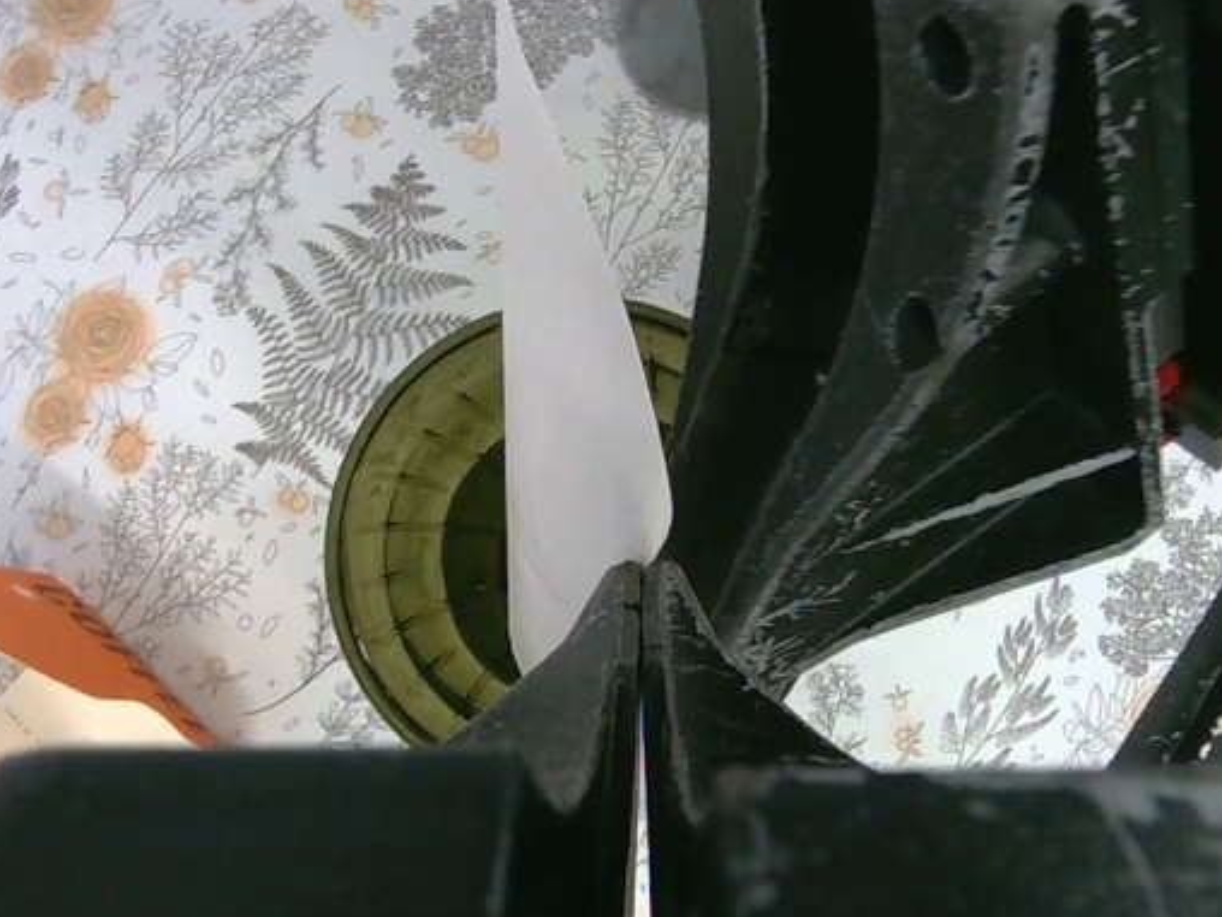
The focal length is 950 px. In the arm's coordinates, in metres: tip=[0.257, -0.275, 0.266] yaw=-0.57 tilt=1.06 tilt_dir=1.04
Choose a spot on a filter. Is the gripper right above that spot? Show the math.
Filter: pixel (566, 417)
Spot straight below the gripper: (687, 630)
Gap right in the image ≈ -0.012 m
Gap up in the image ≈ 0.027 m
Image right, in the arm's axes = (cos(yaw), sin(yaw)) = (cos(-0.57), sin(-0.57)) = (0.842, -0.540)
Image up, in the arm's axes = (-sin(yaw), cos(yaw)) = (0.540, 0.842)
Move = gap right × image right + gap up × image up = -0.012 × (0.842, -0.540) + 0.027 × (0.540, 0.842) = (0.004, 0.029) m
New position = tip + move = (0.257, -0.275) + (0.004, 0.029) = (0.261, -0.246) m
Distance to move = √(0.004² + 0.029²) = 0.029 m
Lined up (within 0.02 m)? 0.029 ≥ 0.02, so no
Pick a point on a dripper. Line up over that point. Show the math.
Dripper: pixel (412, 521)
Spot straight below the gripper: (687, 630)
Gap right in the image ≈ -0.057 m
Gap up in the image ≈ 0.020 m
Image right, in the arm's axes = (cos(yaw), sin(yaw)) = (cos(-0.57), sin(-0.57)) = (0.842, -0.540)
Image up, in the arm's axes = (-sin(yaw), cos(yaw)) = (0.540, 0.842)
Move = gap right × image right + gap up × image up = -0.057 × (0.842, -0.540) + 0.020 × (0.540, 0.842) = (-0.037, 0.048) m
New position = tip + move = (0.257, -0.275) + (-0.037, 0.048) = (0.220, -0.227) m
Distance to move = √((-0.037)² + 0.048²) = 0.061 m
Already lined up (within 0.02 m)? 0.061 ≥ 0.02, so no
